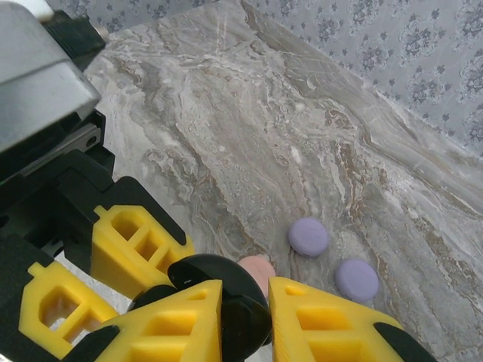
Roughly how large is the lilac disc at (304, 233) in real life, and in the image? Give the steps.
Real size: about 4.8 cm
Edge pixels: (293, 222), (322, 251)
Size in pixels = sqrt((322 - 293)^2 + (251 - 222)^2) = 41 px
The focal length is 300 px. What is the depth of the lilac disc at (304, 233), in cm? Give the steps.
Depth = focal length * real size / size in pixels = 300 * 4.8 / 41 = 35.1 cm
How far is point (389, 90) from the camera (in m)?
0.577
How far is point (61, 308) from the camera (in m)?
0.103
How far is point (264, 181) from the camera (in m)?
0.422
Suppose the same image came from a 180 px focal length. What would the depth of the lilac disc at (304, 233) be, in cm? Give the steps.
Depth = focal length * real size / size in pixels = 180 * 4.8 / 41 = 21.1 cm
